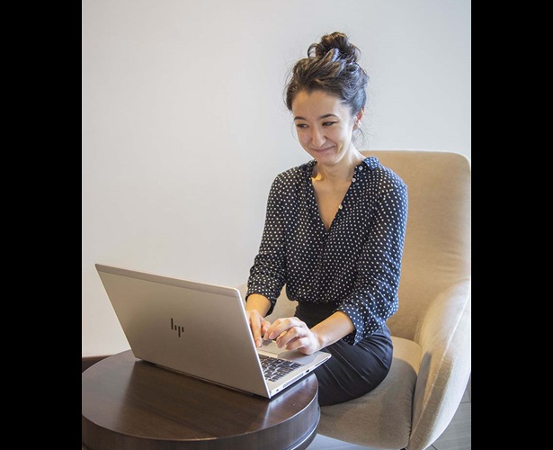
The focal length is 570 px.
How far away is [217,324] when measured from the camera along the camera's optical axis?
0.93 m

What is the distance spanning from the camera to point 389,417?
4.30ft

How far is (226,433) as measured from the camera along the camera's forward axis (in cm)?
88

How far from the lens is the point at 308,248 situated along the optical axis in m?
1.51

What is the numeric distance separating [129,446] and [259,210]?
1517 millimetres

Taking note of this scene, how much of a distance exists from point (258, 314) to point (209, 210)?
1.02 m

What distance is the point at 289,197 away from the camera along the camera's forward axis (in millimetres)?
1548

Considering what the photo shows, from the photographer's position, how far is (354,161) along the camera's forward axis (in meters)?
1.50

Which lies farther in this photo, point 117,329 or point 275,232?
point 117,329

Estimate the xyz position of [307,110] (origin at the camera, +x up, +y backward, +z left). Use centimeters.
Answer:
(27, -136, -7)

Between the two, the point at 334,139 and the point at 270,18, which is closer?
the point at 334,139

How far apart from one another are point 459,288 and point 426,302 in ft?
0.42

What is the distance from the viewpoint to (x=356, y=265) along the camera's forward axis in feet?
4.72

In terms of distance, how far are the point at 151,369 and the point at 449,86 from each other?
1928 mm

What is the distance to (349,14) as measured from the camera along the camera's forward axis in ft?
7.62

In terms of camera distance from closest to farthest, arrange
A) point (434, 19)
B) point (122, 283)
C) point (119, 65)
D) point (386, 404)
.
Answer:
point (122, 283), point (386, 404), point (119, 65), point (434, 19)

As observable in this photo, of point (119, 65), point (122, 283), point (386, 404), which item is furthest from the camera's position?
point (119, 65)

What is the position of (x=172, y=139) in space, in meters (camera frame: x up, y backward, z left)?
(0.32, -2.16, 0.40)

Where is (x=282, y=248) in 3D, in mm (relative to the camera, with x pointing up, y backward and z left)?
(-65, -1549, -17)

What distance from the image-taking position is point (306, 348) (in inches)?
45.5

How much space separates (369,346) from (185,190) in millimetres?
1110

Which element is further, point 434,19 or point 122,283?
point 434,19

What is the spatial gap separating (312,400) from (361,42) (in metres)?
1.74
